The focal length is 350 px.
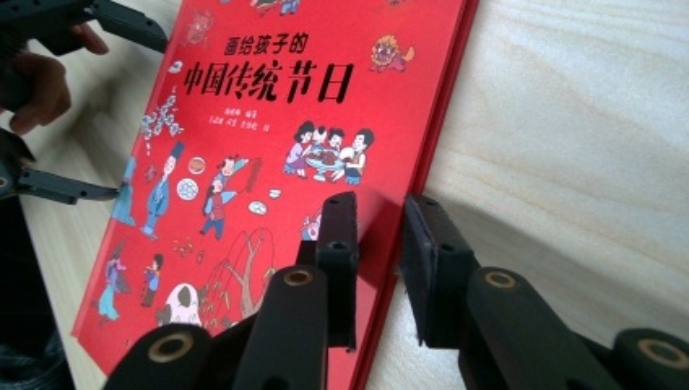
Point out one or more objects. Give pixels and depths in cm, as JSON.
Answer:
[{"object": "cover", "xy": [268, 122], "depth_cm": 14.2}]

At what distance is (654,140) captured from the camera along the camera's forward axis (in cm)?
8.5

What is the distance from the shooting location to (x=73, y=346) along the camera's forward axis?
21.1 cm

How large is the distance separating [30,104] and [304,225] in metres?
0.242

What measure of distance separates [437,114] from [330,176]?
1.47 inches

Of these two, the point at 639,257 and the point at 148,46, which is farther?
the point at 148,46

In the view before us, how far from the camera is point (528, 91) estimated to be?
103 millimetres

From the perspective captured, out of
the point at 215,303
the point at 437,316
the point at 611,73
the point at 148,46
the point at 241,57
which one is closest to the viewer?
the point at 437,316

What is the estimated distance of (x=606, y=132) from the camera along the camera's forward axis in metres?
0.090

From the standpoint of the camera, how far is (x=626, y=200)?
86mm

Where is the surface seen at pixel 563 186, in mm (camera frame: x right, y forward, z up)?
(58, 93, 2)

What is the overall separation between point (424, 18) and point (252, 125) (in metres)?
0.081

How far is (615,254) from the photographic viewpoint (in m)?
0.085

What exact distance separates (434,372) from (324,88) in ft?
0.321

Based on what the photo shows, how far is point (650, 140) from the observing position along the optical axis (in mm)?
85

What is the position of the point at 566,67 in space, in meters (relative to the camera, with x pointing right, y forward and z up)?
(0.062, 0.098, 0.036)

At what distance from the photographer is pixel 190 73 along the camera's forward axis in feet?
0.614

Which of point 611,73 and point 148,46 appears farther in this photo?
point 148,46
